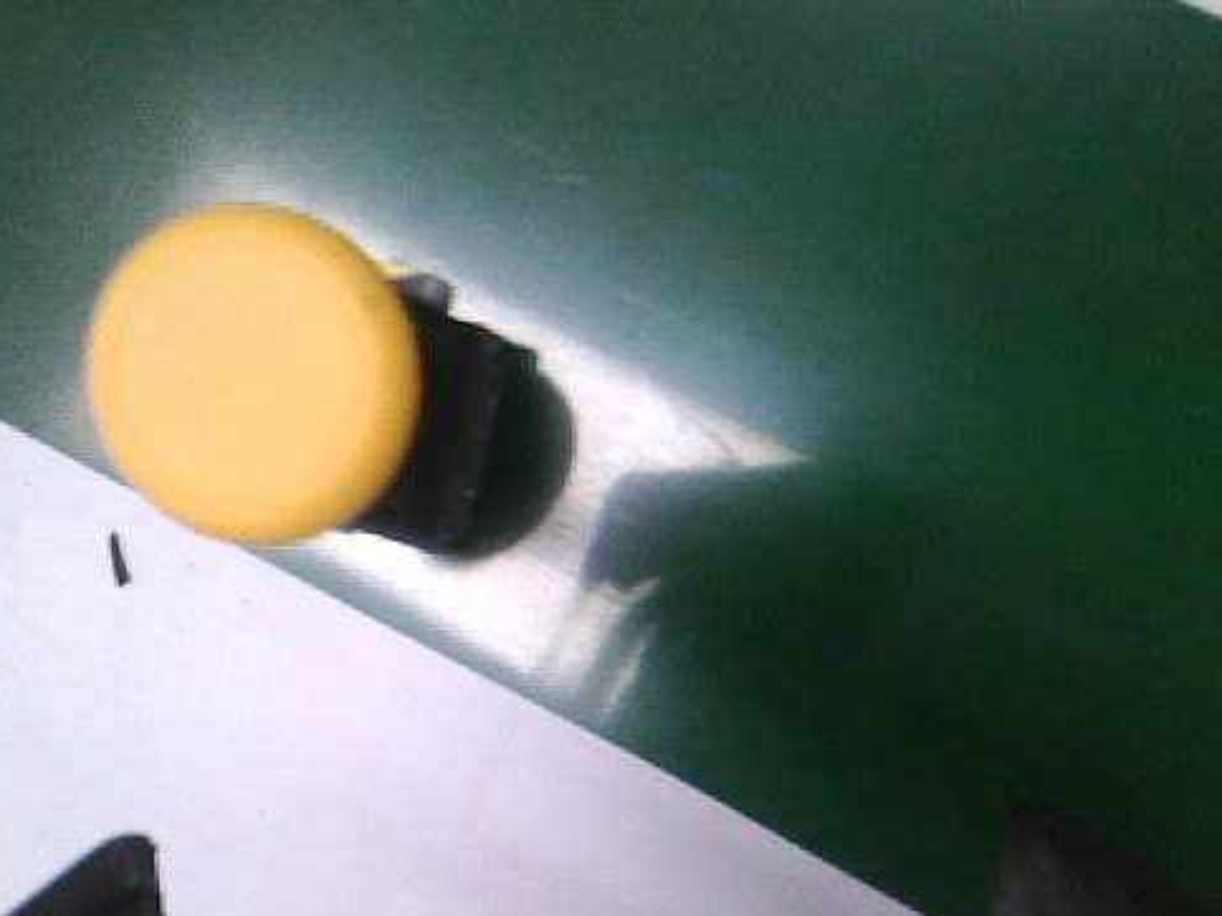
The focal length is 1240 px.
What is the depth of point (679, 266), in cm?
20.7
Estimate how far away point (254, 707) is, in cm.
29.5
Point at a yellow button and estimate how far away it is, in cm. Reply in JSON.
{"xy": [256, 360], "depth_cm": 11.1}
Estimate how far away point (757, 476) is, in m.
0.207
